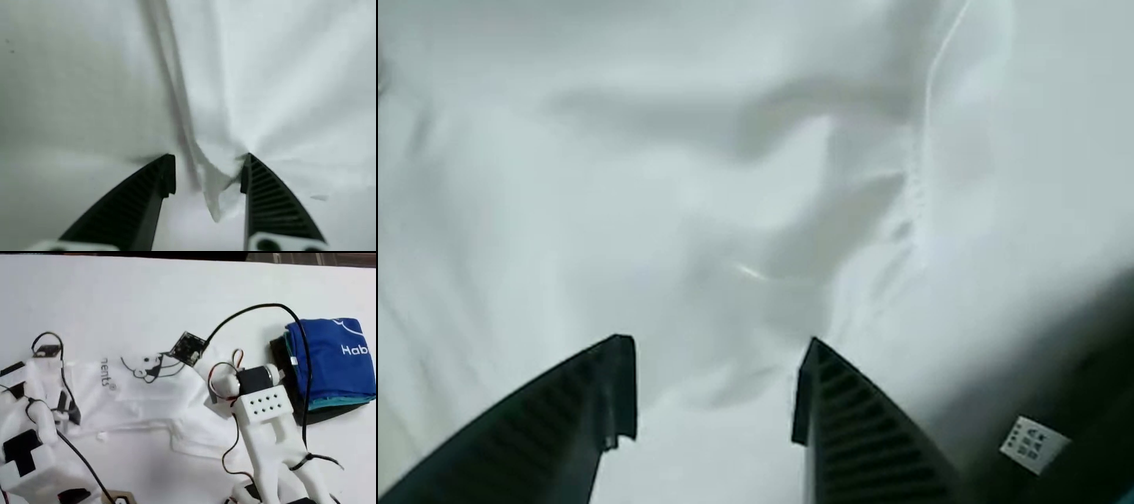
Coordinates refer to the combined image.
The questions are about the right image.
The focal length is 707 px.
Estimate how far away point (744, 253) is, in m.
0.210
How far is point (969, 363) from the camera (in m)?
0.231
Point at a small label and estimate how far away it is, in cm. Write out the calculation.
Position in the image: (1034, 440)
Endpoints: (1022, 466), (1045, 427)
Size in the image = √((1045 - 1022)² + (466 - 427)²) = 45 px
Real size ≈ 1.4 cm
Depth = focal length · real size / size in the image = 707 · 1.4 / 45 = 22.0 cm
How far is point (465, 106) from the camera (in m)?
0.188
